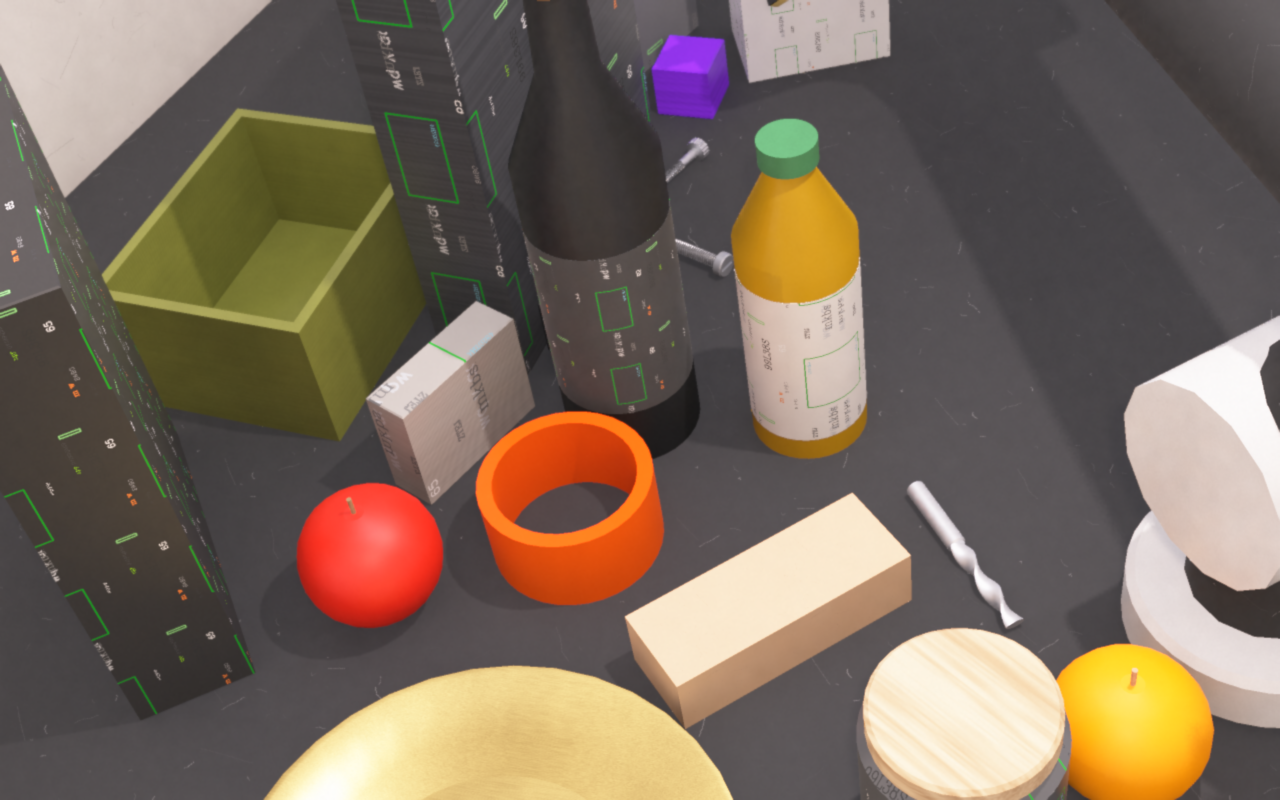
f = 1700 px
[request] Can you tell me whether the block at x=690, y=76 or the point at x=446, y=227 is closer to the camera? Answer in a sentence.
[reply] The point at x=446, y=227 is nearer the lens.
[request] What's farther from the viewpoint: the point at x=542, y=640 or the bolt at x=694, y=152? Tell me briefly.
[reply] Probably the bolt at x=694, y=152.
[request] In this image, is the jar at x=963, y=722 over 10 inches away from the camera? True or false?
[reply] true
